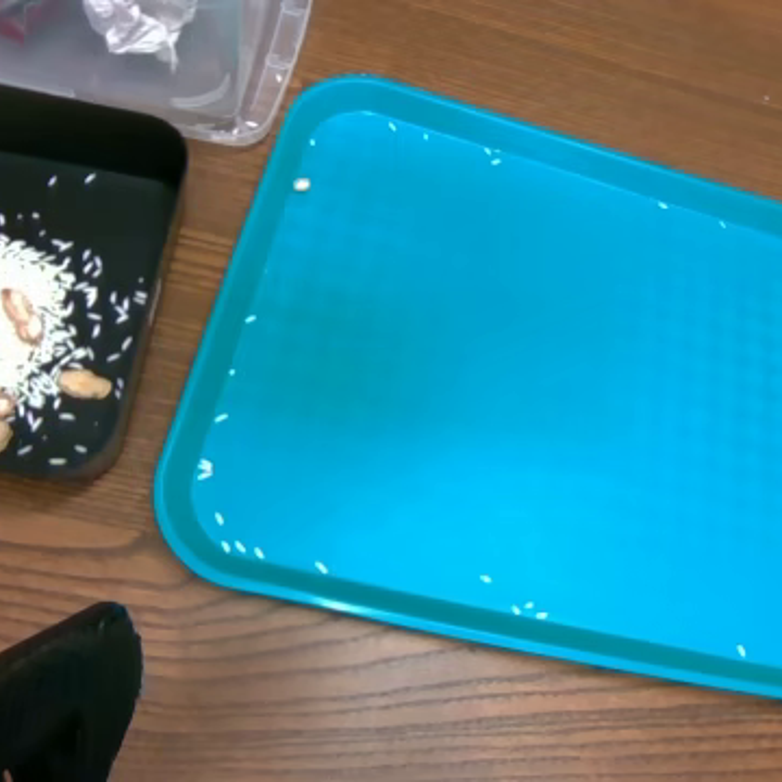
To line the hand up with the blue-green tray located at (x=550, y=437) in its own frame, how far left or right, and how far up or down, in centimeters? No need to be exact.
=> Right 4 cm / down 12 cm.
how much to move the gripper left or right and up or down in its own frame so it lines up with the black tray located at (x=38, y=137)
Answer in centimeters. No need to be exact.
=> Left 22 cm / up 3 cm.
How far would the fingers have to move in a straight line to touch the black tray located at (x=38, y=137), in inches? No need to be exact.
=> Approx. 15 in.
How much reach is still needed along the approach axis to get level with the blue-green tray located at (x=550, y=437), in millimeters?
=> Approx. 258 mm.
